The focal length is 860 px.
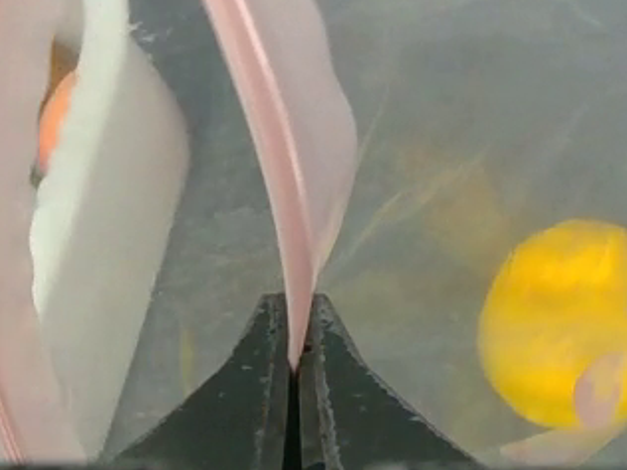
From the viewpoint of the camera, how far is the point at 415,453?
0.270 feet

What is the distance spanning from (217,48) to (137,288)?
0.140 m

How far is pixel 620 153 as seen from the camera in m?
0.354

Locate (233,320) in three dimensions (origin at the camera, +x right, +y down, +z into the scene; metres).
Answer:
(-0.040, 0.042, 0.424)

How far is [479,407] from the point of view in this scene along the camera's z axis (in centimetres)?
33.5

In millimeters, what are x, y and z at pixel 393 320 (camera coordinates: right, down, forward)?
(32, 34, 343)

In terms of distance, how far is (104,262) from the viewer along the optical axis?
349 millimetres

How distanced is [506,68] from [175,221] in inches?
7.32

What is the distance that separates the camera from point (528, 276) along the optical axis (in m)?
0.326

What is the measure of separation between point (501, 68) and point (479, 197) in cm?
5.9

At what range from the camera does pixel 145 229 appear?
403mm

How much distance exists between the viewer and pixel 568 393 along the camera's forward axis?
1.066 ft

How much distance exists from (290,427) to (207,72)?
15.11 inches

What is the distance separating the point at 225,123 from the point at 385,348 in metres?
0.169

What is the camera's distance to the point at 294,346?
0.391 ft

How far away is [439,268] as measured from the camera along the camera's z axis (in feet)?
1.132

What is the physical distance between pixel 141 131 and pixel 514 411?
194 millimetres

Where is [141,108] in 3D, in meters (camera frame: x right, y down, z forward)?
(-0.074, -0.055, 0.367)
